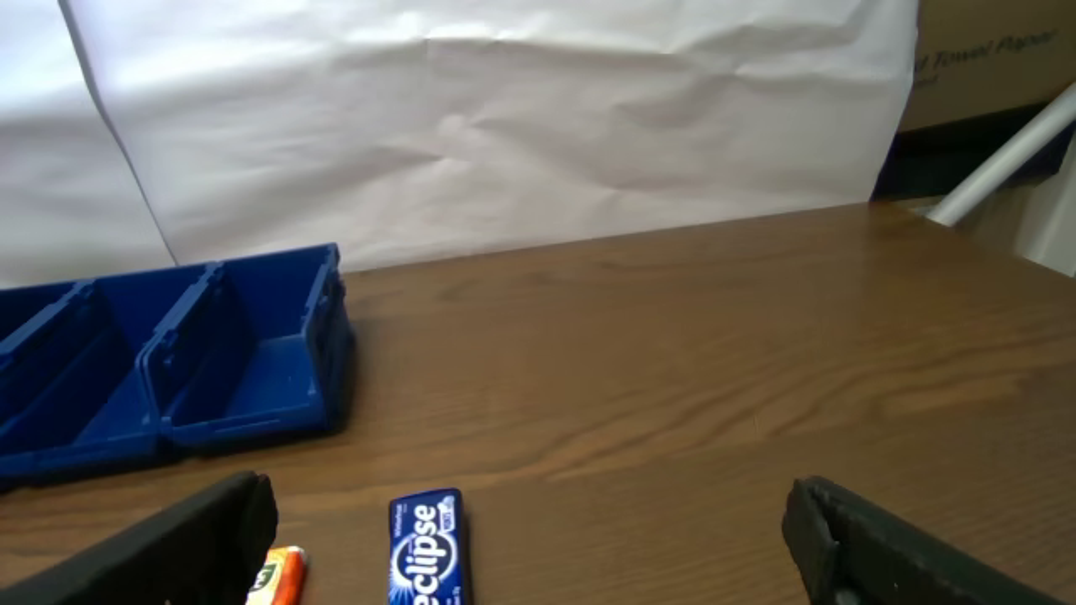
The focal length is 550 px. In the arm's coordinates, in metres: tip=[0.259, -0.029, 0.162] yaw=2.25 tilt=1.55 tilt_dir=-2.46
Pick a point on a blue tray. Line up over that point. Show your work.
Blue tray: pixel (189, 355)
Where the gripper would land: below the image
Error right in the image ≈ -0.252 m
Error up in the image ≈ 0.233 m
Image right, in the arm's axes = (cos(yaw), sin(yaw)) = (cos(2.25), sin(2.25)) = (-0.628, 0.778)
Image up, in the arm's axes = (-sin(yaw), cos(yaw)) = (-0.778, -0.628)
Move = error right · image right + error up · image up = -0.252 · (-0.628, 0.778) + 0.233 · (-0.778, -0.628) = (-0.023, -0.342) m
New position = tip + move = (0.259, -0.029) + (-0.023, -0.342) = (0.236, -0.371) m
Distance to move = √((-0.023)² + (-0.342)²) = 0.343 m
Lined up before the move (within 0.02 m)? 0.343 ≥ 0.02, so no
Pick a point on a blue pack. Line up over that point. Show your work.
Blue pack: pixel (427, 531)
Where the gripper would land: below the image
Error right in the image ≈ -0.069 m
Error up in the image ≈ 0.111 m
Image right, in the arm's axes = (cos(yaw), sin(yaw)) = (cos(2.25), sin(2.25)) = (-0.628, 0.778)
Image up, in the arm's axes = (-sin(yaw), cos(yaw)) = (-0.778, -0.628)
Move = error right · image right + error up · image up = -0.069 · (-0.628, 0.778) + 0.111 · (-0.778, -0.628) = (-0.043, -0.123) m
New position = tip + move = (0.259, -0.029) + (-0.043, -0.123) = (0.216, -0.152) m
Distance to move = √((-0.043)² + (-0.123)²) = 0.130 m
Lined up before the move (within 0.02 m)? 0.130 ≥ 0.02, so no
